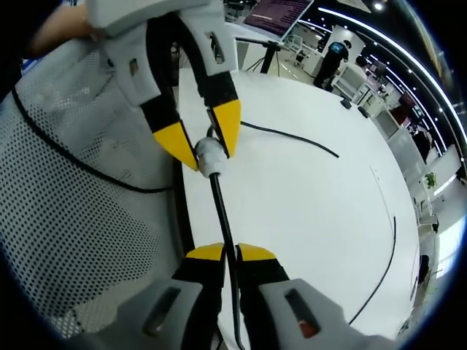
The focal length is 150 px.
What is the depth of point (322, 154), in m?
0.322
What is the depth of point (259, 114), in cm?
33.4
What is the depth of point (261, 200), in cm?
23.2
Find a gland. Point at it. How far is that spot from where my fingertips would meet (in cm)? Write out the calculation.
Where the fingertips would meet: at (237, 247), depth ≈ 12.5 cm
Gland: at (206, 155), depth ≈ 10.9 cm
Forward = object depth − fingertip depth = 10.9 − 12.5 = -1.6 cm
Right of the fingertips ≈ -2.3 cm
Down from the fingertips ≈ -7.7 cm
Distance = √(forward² + right² + down²) = √((-1.6)² + (-2.3)² + (-7.7)²) = 8.2 cm
